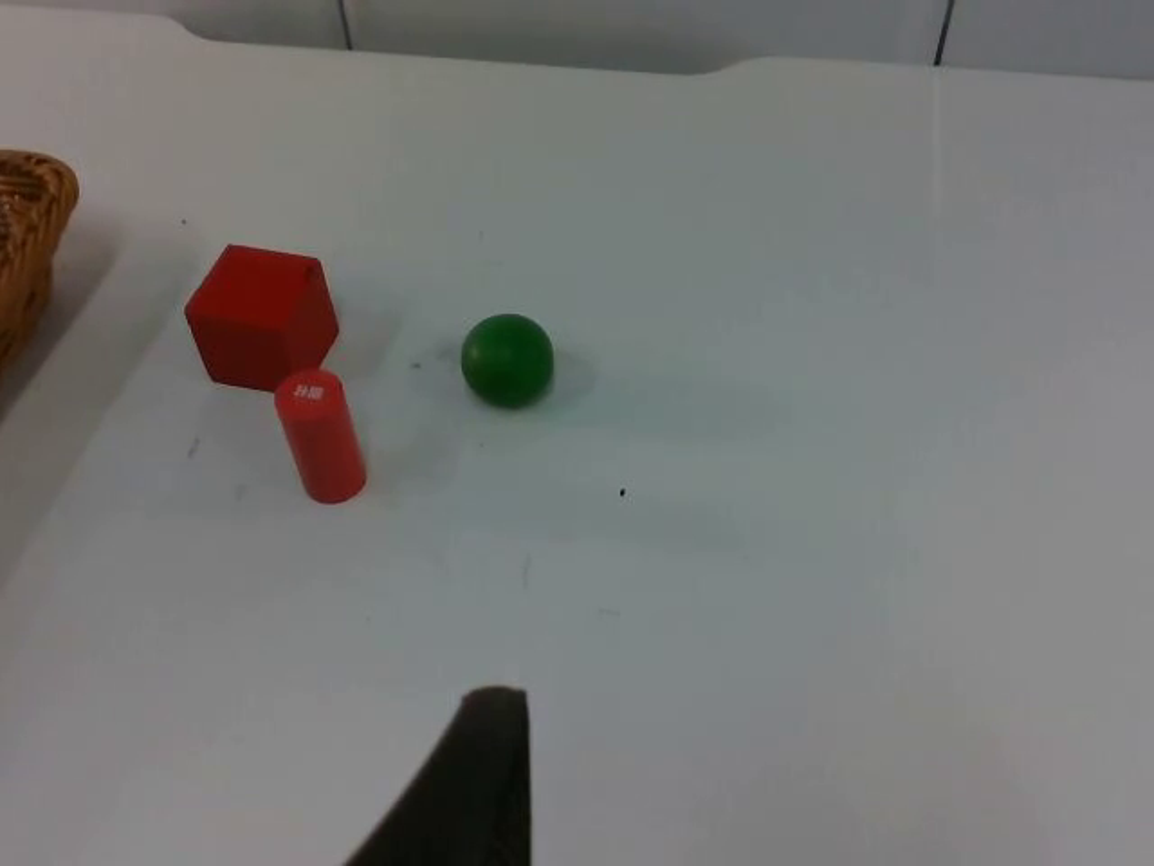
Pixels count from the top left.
### Teleop here, how wide is the green ball at (505, 358) so I can set the jaws, in cm? No need to be exact.
around 4 centimeters

### Depth to the cube at (262, 316), please. Report lengths in cm. No need to be exact.
around 51 centimeters

### How far from the camera would you say the green ball at (505, 358) is, in cm? No need to be exact.
around 51 centimeters

